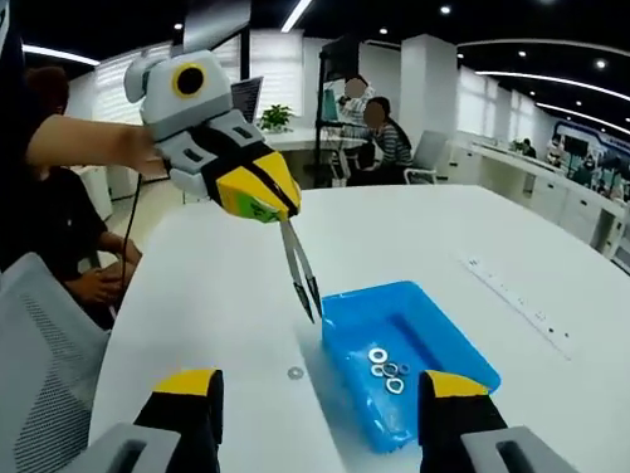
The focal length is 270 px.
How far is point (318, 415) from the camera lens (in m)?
0.194

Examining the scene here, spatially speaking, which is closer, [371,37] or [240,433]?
[240,433]

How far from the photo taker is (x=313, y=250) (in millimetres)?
458

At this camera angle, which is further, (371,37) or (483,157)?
(371,37)

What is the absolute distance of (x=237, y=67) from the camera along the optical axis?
336.3cm

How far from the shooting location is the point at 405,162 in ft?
6.574

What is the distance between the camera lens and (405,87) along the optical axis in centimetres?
358.0

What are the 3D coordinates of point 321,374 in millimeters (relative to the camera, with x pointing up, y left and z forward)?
(-135, -5, 236)

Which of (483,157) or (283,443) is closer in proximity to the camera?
(283,443)

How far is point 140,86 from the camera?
0.152 meters

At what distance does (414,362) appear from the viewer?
0.241m

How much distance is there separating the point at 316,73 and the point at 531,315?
4.421 metres

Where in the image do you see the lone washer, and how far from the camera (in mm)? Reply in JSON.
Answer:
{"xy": [294, 374], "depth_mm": 236}

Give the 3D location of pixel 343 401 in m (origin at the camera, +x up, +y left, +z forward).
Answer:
(-0.150, -0.025, 0.207)

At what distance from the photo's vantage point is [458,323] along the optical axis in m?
0.290

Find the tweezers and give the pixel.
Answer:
(293, 254)

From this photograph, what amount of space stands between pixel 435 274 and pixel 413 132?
390.5 centimetres

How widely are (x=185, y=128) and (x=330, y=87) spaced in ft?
5.871

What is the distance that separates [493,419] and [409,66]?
14.839 feet
